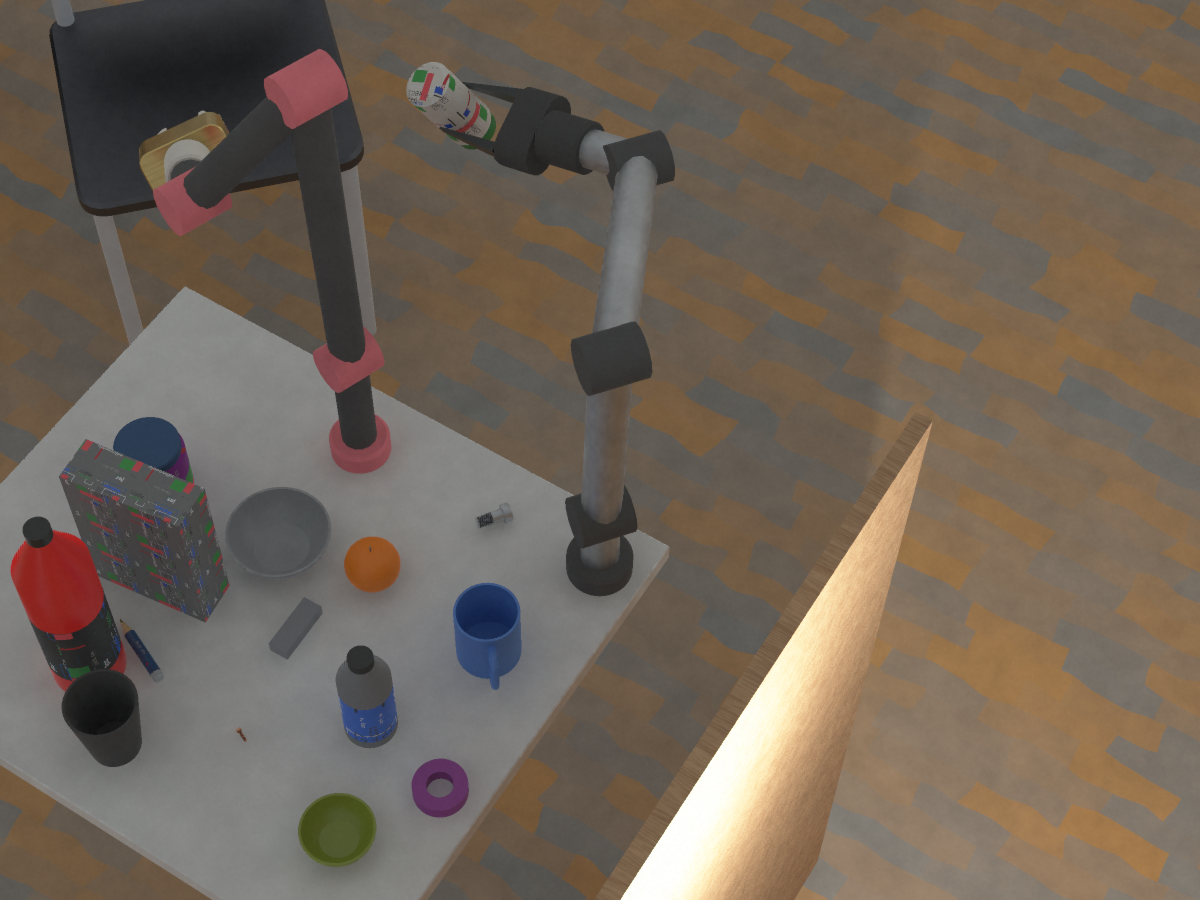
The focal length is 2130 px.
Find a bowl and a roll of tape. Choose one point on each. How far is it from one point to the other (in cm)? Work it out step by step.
Bowl: pixel (278, 532), depth ≈ 264.2 cm
Roll of tape: pixel (445, 802), depth ≈ 243.0 cm
Offset in the image plane ≈ 37.4 cm
Depth offset = 264.2 − 243.0 = 21.2 cm
Total distance = √(offset in the image plane² + depth offset²) = √(37.4² + 21.2²) = 43.0 cm
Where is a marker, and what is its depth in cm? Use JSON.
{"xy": [142, 653], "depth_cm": 253.5}
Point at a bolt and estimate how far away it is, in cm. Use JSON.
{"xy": [495, 516], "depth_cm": 264.2}
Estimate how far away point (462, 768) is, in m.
2.454
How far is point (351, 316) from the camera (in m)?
2.456
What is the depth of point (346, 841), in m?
2.418
